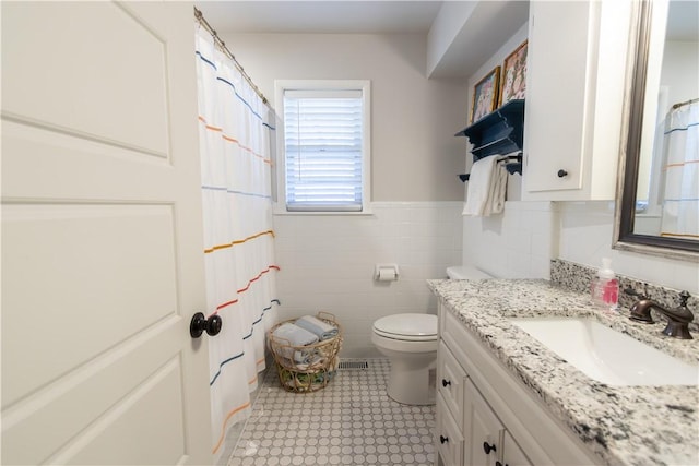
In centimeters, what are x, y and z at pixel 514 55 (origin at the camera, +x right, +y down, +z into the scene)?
(86, -92, 151)

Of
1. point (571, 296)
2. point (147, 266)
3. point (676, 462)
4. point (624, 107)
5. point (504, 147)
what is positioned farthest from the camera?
point (504, 147)

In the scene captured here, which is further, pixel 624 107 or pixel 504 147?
pixel 504 147

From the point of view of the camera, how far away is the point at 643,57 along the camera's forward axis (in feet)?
2.76

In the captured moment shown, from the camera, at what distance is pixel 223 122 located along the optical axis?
4.50 ft

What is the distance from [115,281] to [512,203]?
1.69 metres

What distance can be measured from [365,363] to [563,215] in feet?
5.51

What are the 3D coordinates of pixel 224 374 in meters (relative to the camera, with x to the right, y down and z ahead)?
(-0.60, 0.68, 1.40)

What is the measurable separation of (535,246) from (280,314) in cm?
179

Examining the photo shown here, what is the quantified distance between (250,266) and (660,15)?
74.6 inches

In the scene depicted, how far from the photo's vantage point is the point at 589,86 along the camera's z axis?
875 mm

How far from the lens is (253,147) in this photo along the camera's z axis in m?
1.78

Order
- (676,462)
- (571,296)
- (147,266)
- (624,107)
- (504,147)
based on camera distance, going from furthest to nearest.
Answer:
(504,147) → (571,296) → (624,107) → (147,266) → (676,462)

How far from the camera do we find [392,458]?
1414 mm

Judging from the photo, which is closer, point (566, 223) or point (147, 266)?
point (147, 266)

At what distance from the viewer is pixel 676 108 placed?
0.79m

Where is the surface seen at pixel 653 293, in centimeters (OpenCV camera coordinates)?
(86, 17, 83)

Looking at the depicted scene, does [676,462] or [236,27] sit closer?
[676,462]

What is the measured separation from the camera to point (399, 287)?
7.48ft

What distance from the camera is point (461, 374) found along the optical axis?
3.20 ft

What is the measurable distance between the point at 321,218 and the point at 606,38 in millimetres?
1755

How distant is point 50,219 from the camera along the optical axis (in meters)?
0.44

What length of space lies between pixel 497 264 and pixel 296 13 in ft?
6.68
